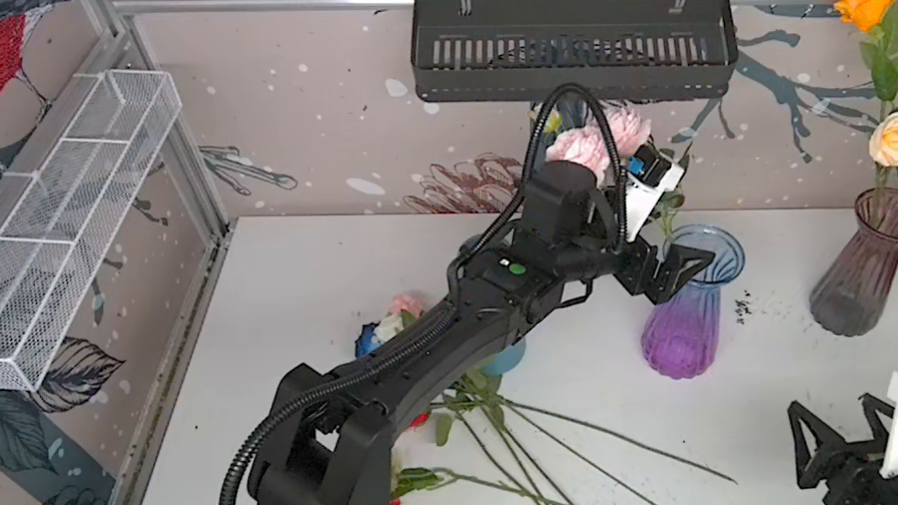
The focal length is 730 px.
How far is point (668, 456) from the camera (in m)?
0.960
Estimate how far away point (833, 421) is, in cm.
99.4
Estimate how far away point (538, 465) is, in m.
0.941
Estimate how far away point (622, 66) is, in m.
1.087
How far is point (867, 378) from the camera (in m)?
1.056
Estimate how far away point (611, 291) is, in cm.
79.1
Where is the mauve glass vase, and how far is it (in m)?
(848, 298), 1.062 m
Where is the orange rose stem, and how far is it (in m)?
(867, 1), 0.905 m
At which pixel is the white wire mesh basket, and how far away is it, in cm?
(103, 134), 91.9 cm
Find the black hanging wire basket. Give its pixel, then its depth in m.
(513, 52), 1.097 m
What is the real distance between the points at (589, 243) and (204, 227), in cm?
81.6
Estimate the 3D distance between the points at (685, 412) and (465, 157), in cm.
54.5
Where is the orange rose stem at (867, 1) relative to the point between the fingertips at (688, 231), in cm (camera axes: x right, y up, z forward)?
23.9, 29.1, 7.3
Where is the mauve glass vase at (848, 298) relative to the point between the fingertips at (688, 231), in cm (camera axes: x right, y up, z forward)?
28.5, -8.1, 23.0
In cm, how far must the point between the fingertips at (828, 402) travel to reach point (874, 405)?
4.4
